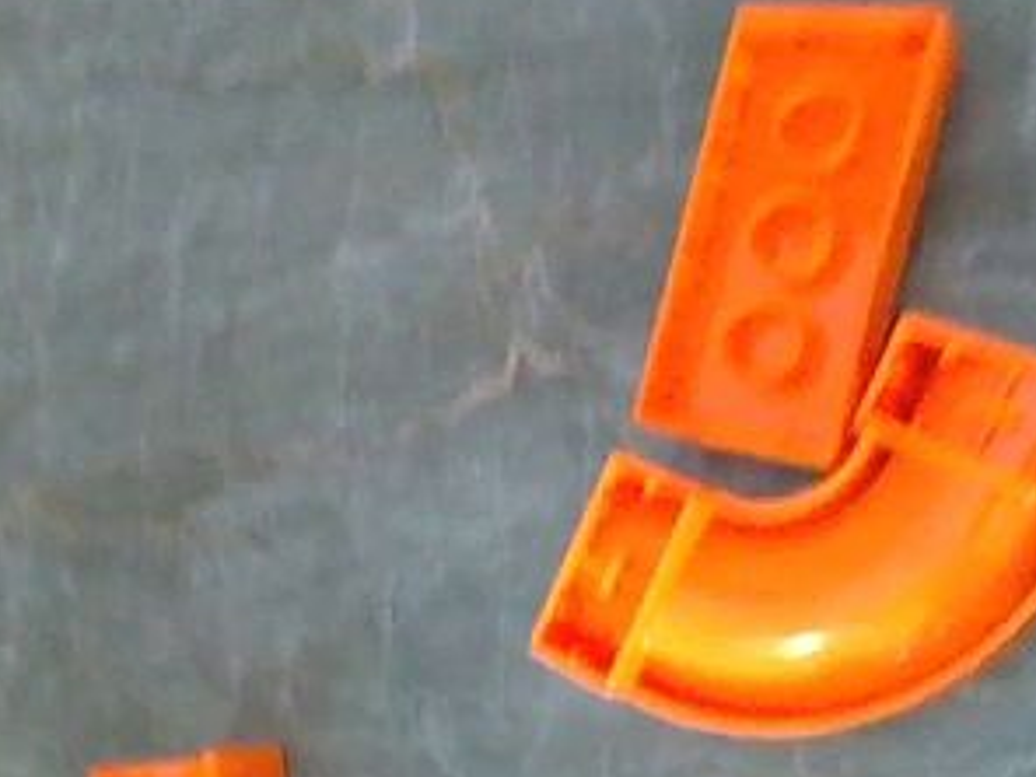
If someone slid the orange flat plate near x=796, y=229 over to the large orange curve near x=845, y=561, would it travel up or down in the frame?

down

Is the orange flat plate near x=796, y=229 narrow enough for the jaws at an opening of 20 mm?

No.

camera fixed. does the large orange curve near x=845, y=561 move left or right to get centred horizontally?

left

